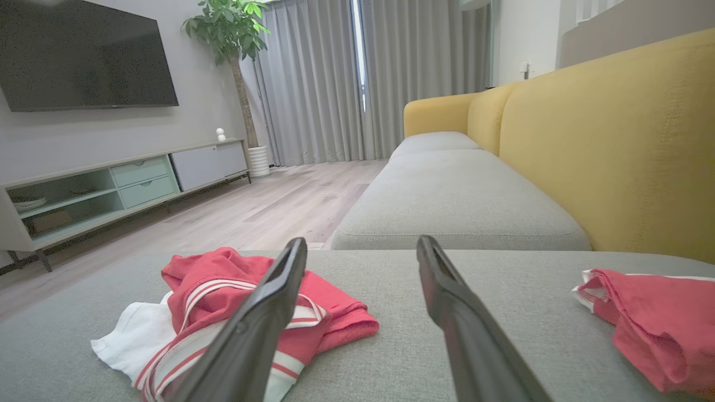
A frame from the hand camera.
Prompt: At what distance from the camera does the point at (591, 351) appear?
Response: About 23.2cm from the camera.

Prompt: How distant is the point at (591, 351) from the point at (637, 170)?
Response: 42.1cm

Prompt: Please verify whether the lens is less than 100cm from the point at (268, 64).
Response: no

